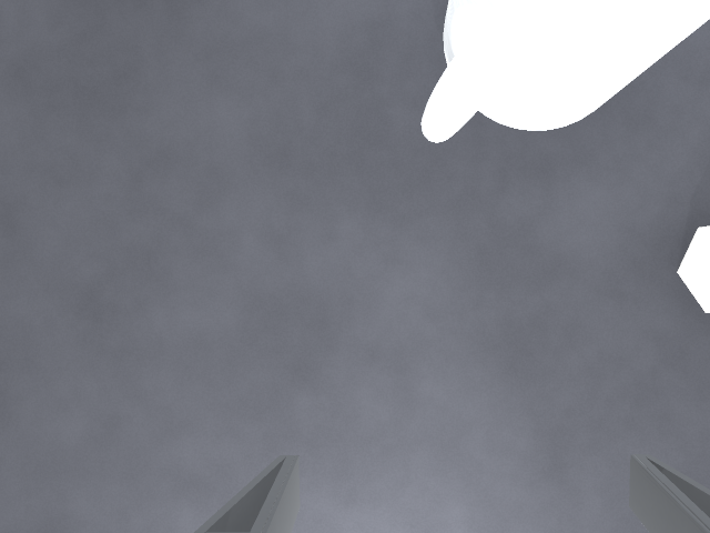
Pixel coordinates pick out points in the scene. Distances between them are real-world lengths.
distance from point (261, 330) to point (693, 101) is roughly 22.1 cm
As far as I can tell, point (336, 223) is 24.9 cm from the camera.
The camera is separated from point (261, 330) by 25.1 cm.
The segment joining point (336, 223) and point (355, 93) has a length of 6.0 cm.
The distance from the camera to point (563, 245) is 24.1 cm.
From point (563, 245) to point (523, 362) it is 5.6 cm.
